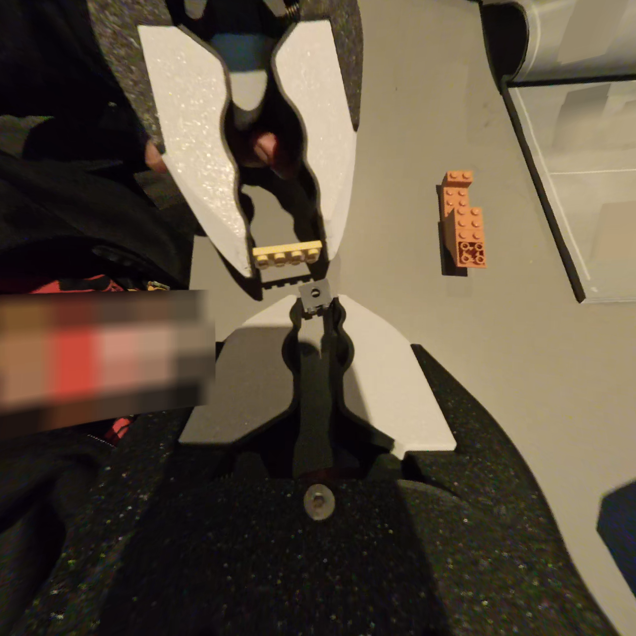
1. Tell me if point (251,622) is farther away than point (442,24).
No.
2. What's the distance to point (76,149) from the camera position?
30.8 centimeters.
3. Camera distance of point (25,491)?
14.7 centimeters.
4. Is point (551,289) further away from the camera than point (109,150)?
No.
